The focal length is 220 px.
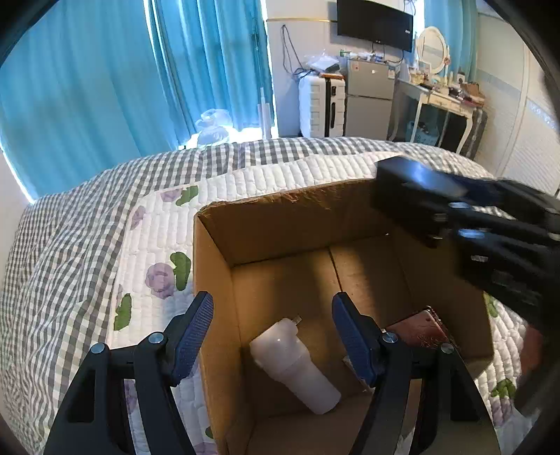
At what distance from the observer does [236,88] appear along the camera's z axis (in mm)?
1519

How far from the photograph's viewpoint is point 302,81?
1273mm

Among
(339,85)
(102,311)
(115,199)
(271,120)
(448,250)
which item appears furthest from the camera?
(271,120)

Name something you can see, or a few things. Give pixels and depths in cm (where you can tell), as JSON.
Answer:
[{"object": "charger", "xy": [413, 200], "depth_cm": 10.7}, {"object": "white bottle", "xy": [298, 368], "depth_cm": 15.3}, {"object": "grey checked cover", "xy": [53, 263]}, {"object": "reddish-brown case", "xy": [420, 331], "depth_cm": 14.8}, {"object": "open cardboard box", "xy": [217, 280], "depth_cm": 16.7}]

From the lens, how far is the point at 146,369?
0.053m

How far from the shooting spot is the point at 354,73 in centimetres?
107.5

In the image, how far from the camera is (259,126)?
1.844m

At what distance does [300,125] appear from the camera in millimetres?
1753

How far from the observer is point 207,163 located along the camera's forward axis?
35.1cm

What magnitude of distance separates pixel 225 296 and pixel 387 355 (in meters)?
0.146

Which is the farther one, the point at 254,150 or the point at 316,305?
the point at 254,150

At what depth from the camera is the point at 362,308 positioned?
209 mm

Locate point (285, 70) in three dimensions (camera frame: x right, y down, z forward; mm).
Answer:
(115, -1398, 1367)

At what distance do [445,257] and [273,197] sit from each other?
16.8 centimetres

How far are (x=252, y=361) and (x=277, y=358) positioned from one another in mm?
48

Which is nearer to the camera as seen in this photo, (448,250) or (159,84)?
(448,250)

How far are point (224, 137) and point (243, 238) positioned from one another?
4.256 feet

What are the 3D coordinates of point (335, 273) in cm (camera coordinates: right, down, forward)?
(7.1, 3.8, 23.1)
